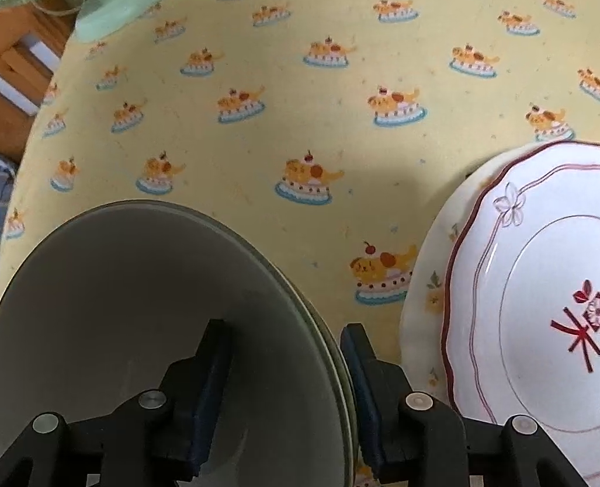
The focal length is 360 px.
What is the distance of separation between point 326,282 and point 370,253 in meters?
0.031

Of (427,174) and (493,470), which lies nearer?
(493,470)

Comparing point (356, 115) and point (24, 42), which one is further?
point (24, 42)

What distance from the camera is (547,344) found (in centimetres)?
14.7

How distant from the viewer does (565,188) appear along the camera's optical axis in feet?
0.486

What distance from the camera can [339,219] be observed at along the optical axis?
0.718 feet

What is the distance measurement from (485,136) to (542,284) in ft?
0.364

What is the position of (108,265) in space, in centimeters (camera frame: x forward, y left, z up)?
(11.0, 6.5, -0.8)

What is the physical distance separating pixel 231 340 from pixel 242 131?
7.37 inches

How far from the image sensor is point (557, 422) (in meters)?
0.132

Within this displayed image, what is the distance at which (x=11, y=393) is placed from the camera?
95mm

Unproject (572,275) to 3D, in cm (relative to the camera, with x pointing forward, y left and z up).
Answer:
(15.1, -14.6, -1.7)

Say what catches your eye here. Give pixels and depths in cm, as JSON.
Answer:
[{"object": "white plate", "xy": [579, 308], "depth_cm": 14.6}, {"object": "cream plate", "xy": [428, 296], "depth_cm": 15.3}, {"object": "tabletop", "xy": [346, 33], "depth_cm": 26.9}]

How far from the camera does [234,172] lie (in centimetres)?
24.6

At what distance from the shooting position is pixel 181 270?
0.356 ft

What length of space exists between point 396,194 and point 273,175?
0.082m

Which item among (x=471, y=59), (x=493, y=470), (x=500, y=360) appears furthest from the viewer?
(x=471, y=59)

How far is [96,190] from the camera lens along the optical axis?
0.898 ft
